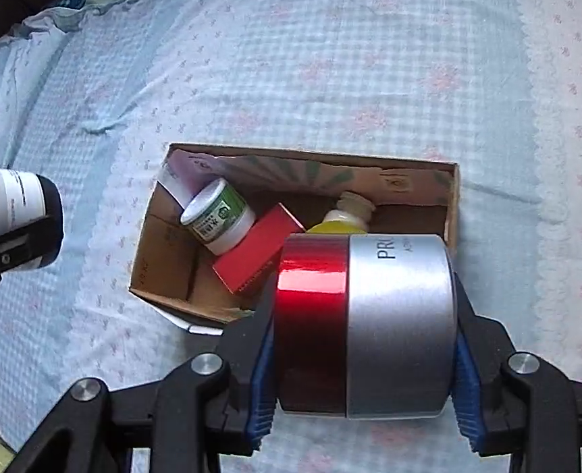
<question>Checking: how far is the spot at <485, 37> from the spot at <443, 136>? Use mm. No need to be exact. Tell me briefly.</question>
<answer>Somewhere around 154mm.</answer>
<question>The spot at <443, 136> or the spot at <334, 270>: which one is nearer the camera? Tell me briefly.</question>
<answer>The spot at <334, 270>, by the look of it.</answer>
<question>Tell me how far into the scene the spot at <477, 388> sits, measured from the camera. Use mm. No need to be exact. Answer in a sentence.</question>
<answer>I'd estimate 70mm.</answer>
